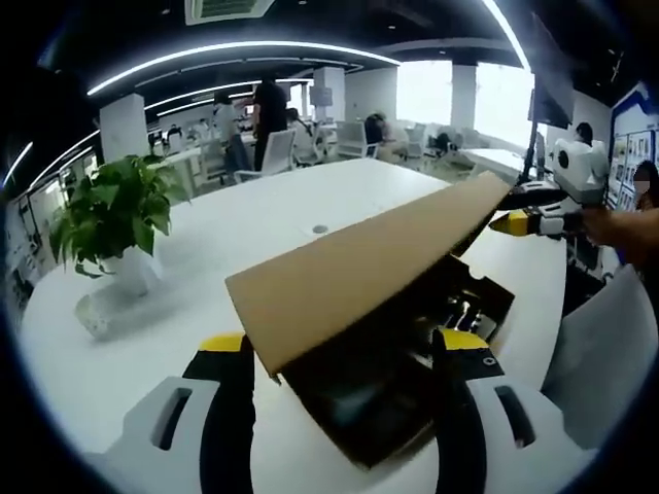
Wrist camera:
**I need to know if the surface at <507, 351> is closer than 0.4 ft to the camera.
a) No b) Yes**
a

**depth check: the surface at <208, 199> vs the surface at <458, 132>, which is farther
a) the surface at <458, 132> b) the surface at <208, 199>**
a

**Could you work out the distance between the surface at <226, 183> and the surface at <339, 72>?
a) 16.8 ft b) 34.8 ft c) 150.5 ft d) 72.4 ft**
a

